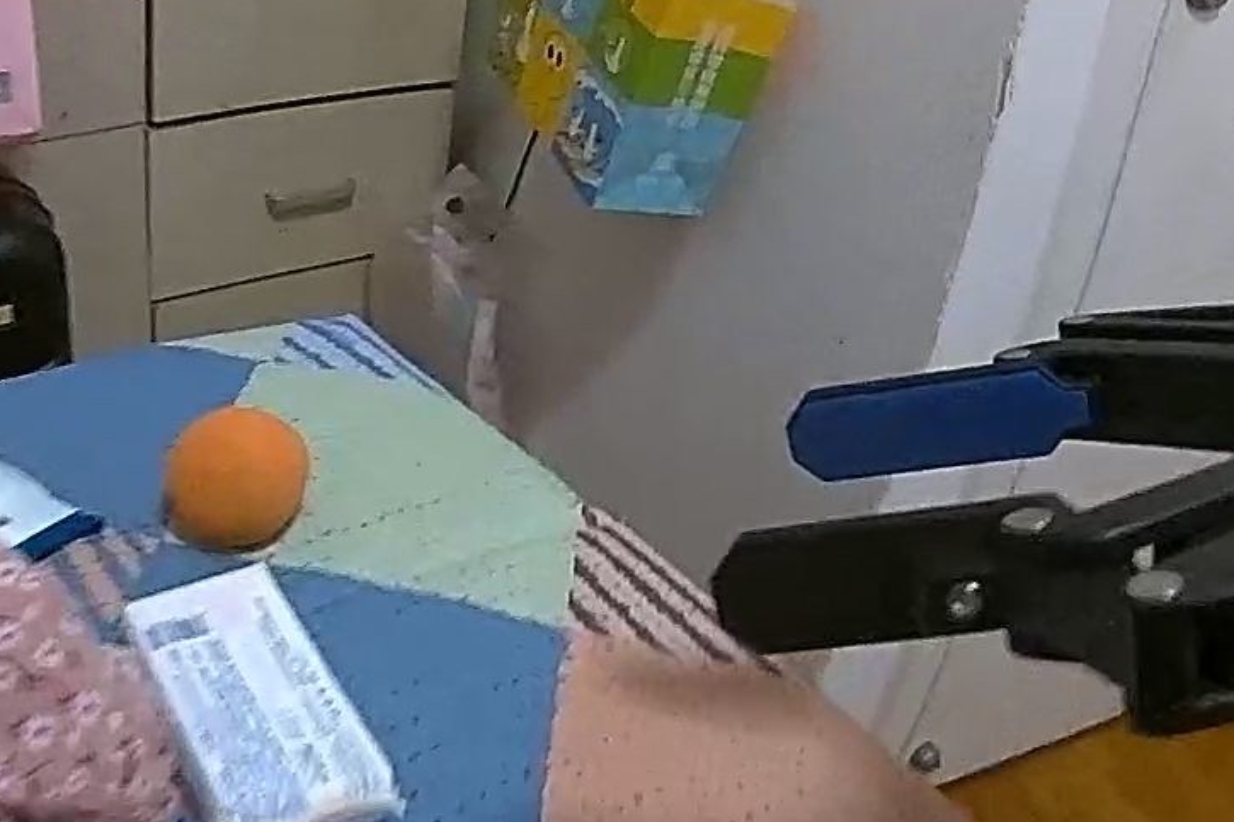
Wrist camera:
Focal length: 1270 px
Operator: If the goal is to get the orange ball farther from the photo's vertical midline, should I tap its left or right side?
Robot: right
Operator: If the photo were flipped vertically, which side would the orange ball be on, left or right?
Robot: left
